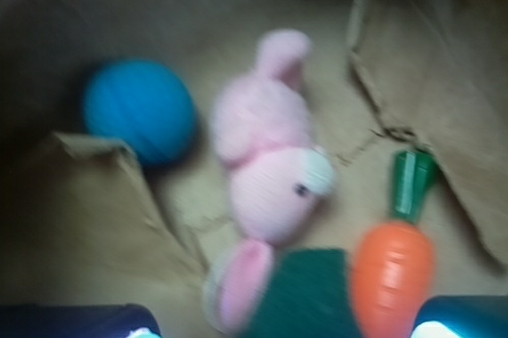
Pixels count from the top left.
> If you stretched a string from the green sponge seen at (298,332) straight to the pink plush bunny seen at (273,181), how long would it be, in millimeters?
48 millimeters
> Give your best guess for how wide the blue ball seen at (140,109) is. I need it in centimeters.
4 centimeters
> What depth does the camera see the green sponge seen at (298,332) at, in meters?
0.09 meters
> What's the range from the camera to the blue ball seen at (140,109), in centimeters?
11 centimeters
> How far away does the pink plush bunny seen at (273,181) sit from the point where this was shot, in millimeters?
112 millimeters
